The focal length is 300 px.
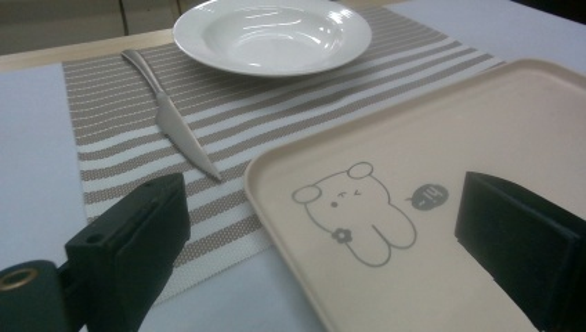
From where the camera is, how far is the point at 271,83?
1.002ft

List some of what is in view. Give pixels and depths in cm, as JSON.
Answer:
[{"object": "small cartoon bear", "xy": [355, 210], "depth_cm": 19.9}]

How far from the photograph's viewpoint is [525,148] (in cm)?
25.1

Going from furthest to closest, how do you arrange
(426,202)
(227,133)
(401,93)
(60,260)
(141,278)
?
(401,93) > (227,133) > (426,202) > (60,260) > (141,278)

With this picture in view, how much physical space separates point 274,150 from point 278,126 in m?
0.044

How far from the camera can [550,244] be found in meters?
0.063

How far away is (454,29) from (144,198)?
47.7 centimetres

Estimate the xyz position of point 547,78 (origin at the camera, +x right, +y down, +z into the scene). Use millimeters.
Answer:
(285, -99, 333)

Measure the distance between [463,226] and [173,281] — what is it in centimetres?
14.5

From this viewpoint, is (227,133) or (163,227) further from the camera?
(227,133)

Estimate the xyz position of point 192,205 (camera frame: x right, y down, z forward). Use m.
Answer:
(-0.067, 0.026, 0.198)

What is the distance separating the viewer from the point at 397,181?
0.219m

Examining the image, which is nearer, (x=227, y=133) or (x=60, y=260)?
(x=60, y=260)

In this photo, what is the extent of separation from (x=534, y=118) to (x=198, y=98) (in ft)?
1.045

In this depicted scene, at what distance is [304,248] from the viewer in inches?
7.05

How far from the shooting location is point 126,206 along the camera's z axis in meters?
0.072

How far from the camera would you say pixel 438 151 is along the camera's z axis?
0.243m

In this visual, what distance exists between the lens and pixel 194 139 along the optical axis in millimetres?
241
